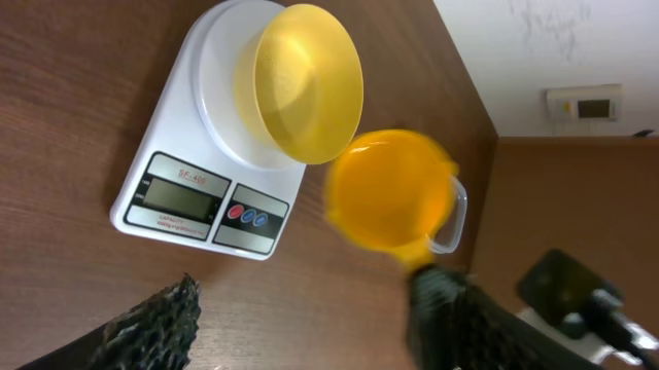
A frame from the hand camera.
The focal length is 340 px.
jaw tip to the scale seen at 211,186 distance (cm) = 20
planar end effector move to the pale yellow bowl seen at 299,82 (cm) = left: 3, up: 2
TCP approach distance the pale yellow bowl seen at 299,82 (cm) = 24
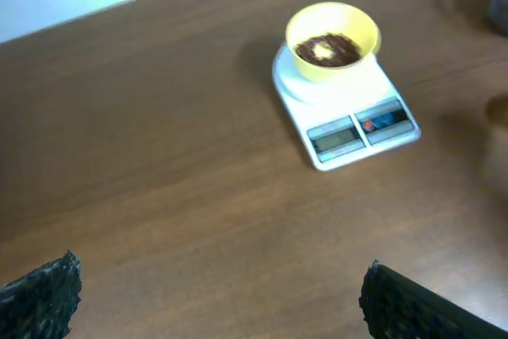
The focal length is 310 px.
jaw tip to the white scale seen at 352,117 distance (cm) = 39
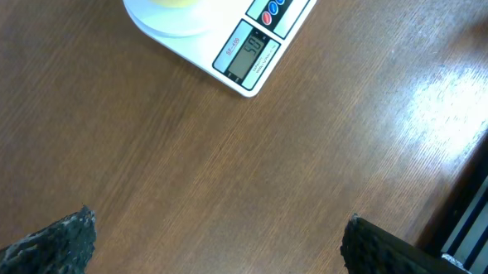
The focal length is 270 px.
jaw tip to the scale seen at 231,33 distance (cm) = 27
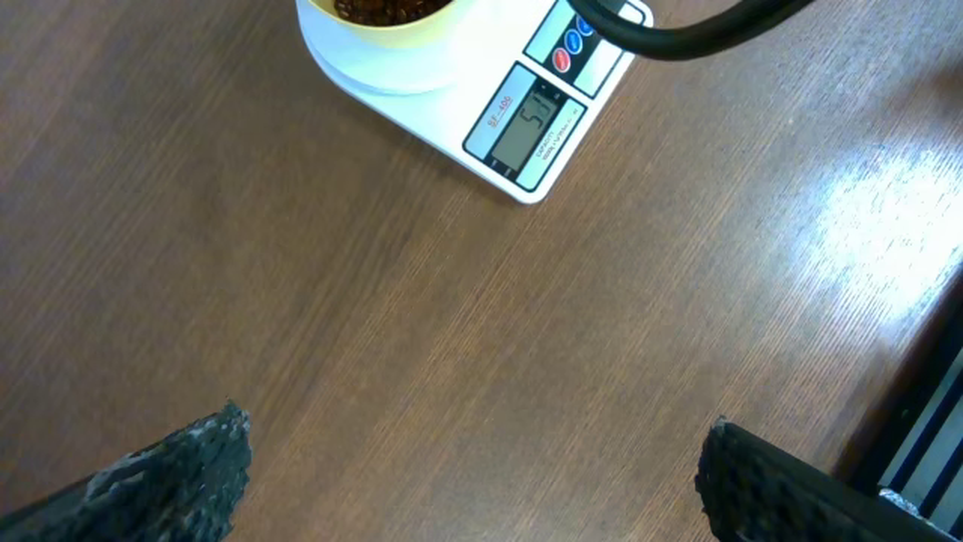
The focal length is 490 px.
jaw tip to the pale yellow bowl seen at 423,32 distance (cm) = 26
